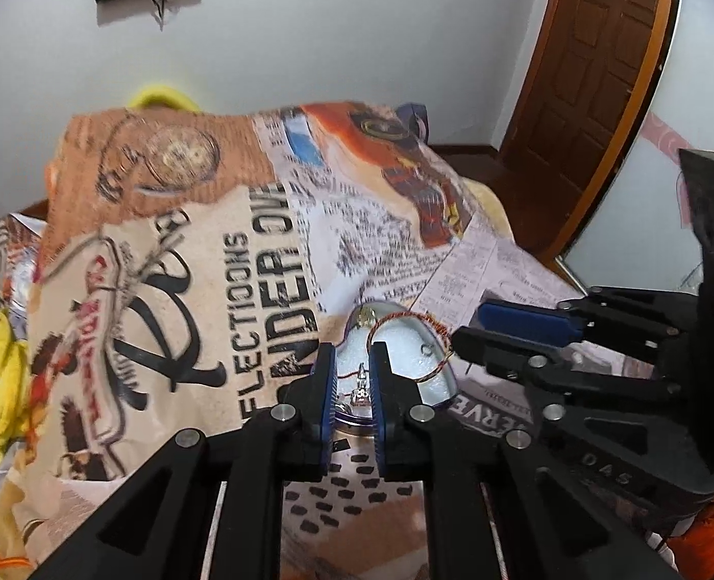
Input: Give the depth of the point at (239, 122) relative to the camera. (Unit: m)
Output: Approximately 0.597 meters
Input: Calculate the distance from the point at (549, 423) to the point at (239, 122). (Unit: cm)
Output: Approximately 74.1 centimeters
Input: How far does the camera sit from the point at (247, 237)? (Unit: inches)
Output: Approximately 11.2 inches
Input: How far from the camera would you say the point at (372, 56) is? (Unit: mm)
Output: Approximately 1153 millimeters
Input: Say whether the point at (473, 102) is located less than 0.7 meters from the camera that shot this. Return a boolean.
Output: False
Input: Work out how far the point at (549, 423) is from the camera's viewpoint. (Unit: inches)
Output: Approximately 3.3 inches
